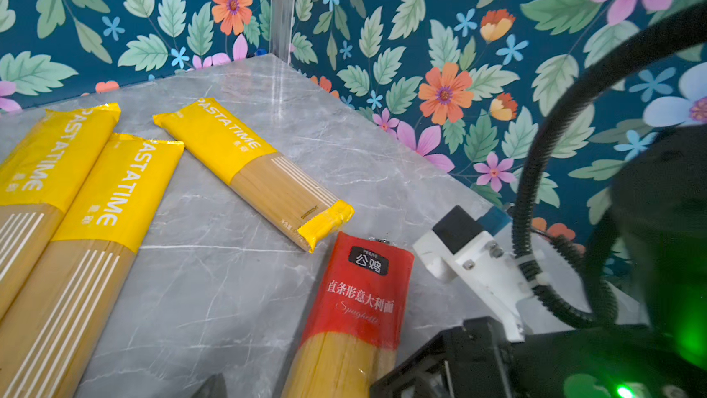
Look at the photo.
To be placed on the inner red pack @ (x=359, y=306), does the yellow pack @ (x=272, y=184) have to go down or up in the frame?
down

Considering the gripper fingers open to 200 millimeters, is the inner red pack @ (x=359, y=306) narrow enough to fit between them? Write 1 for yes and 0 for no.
1

